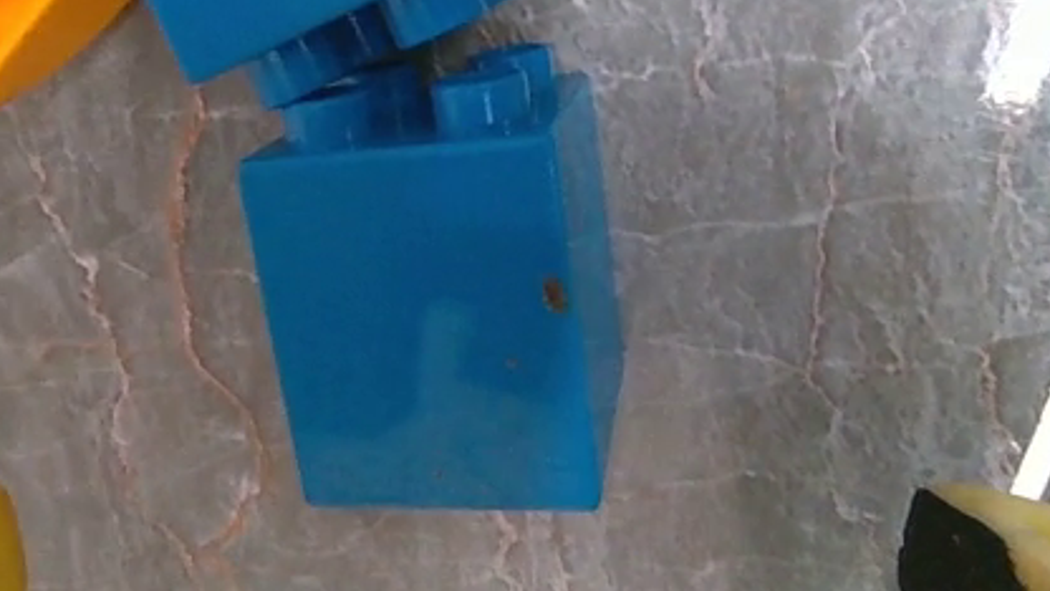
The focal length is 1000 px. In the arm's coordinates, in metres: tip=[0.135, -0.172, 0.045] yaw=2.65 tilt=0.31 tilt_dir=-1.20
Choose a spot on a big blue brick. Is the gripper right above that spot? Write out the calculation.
Big blue brick: pixel (430, 324)
Where the gripper would land: (458, 502)
Gap right in the picture ≈ -0.002 m
Gap up in the picture ≈ 0.019 m
Picture right, in the arm's axes = (cos(yaw), sin(yaw)) = (cos(2.65), sin(2.65)) = (-0.882, 0.472)
Picture up, in the arm's axes = (-sin(yaw), cos(yaw)) = (-0.472, -0.882)
Move = gap right · picture right + gap up · picture up = -0.002 · (-0.882, 0.472) + 0.019 · (-0.472, -0.882) = (-0.007, -0.018) m
Target = tip + move = (0.135, -0.172) + (-0.007, -0.018) = (0.128, -0.190) m
Distance to move = √((-0.007)² + (-0.018)²) = 0.019 m
Lined up (within 0.02 m)? 0.019 < 0.02, so yes
